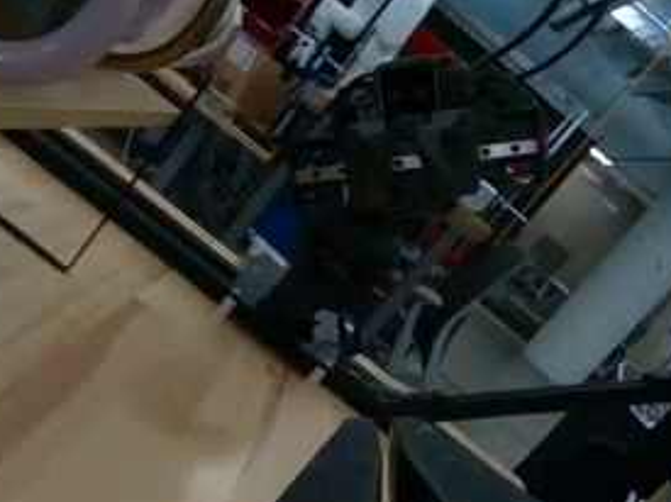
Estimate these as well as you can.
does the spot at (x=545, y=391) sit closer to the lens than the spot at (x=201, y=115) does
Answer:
yes
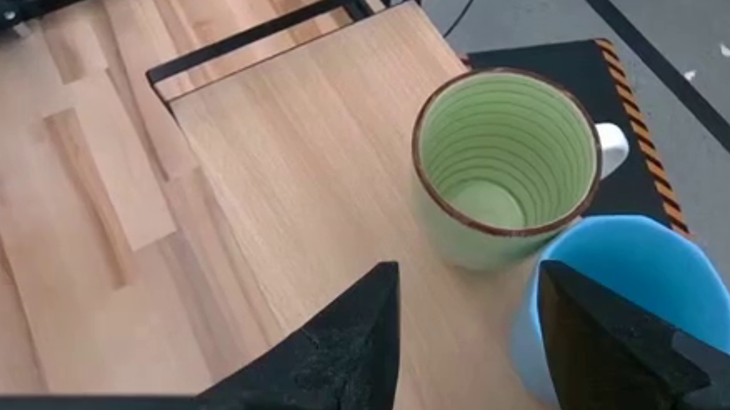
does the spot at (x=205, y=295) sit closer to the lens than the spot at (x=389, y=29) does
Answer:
no
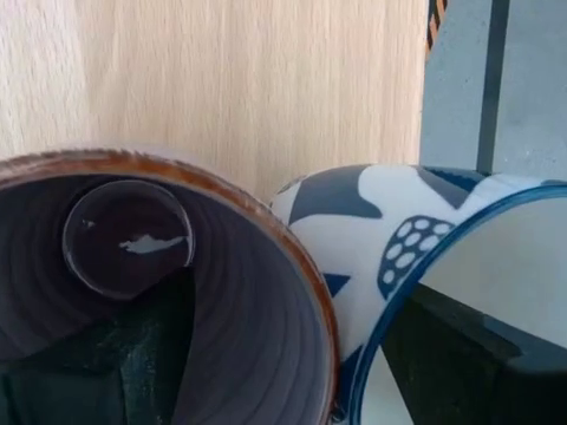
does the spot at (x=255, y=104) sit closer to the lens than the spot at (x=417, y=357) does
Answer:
no
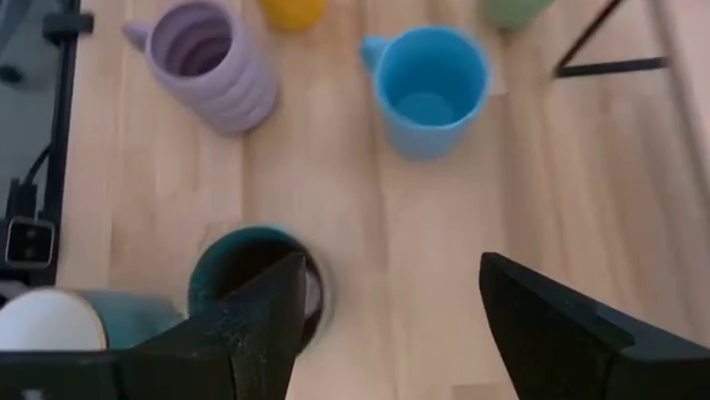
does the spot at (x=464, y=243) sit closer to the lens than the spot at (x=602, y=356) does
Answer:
no
